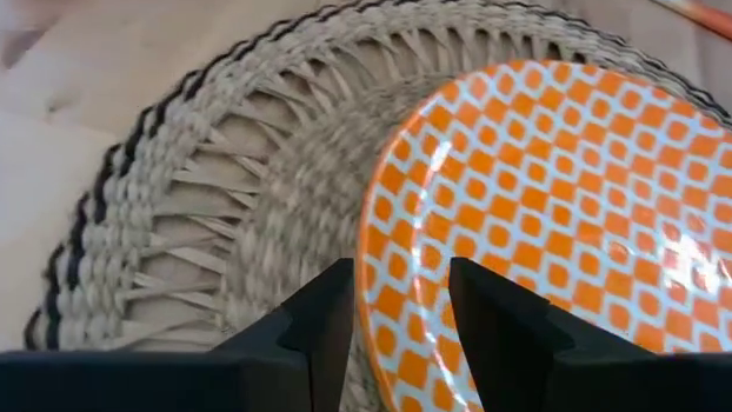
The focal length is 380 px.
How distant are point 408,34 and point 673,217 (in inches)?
6.53

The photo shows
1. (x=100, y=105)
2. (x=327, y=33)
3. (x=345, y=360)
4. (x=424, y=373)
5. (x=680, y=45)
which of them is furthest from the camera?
(x=680, y=45)

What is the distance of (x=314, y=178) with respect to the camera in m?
0.174

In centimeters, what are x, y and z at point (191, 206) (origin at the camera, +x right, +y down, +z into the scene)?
(-7.4, 0.0, 16.1)

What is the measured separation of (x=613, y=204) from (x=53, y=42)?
285 mm

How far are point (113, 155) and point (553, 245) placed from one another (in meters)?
0.195

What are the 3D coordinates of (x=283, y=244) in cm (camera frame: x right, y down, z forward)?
(-3.4, 1.6, 15.9)

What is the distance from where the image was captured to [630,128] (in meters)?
0.194

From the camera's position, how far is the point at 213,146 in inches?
6.78

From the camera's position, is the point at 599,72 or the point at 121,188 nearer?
the point at 121,188

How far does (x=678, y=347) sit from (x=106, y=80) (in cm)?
28.2

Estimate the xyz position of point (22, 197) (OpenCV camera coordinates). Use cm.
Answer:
(-14.1, -0.4, 15.6)

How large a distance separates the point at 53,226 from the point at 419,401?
156mm

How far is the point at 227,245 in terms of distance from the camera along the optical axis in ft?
0.515

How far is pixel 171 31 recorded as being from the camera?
0.203 m

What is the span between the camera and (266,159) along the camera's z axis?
0.176 meters

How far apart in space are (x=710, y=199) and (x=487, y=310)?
180 mm

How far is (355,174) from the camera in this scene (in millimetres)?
177

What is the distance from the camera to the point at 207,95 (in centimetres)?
18.4

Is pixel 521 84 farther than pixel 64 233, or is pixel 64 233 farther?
pixel 521 84

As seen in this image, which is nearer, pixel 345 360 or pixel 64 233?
pixel 345 360

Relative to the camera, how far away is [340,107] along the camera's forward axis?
192 millimetres

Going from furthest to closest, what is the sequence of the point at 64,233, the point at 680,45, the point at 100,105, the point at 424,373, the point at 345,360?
the point at 680,45 → the point at 100,105 → the point at 64,233 → the point at 424,373 → the point at 345,360
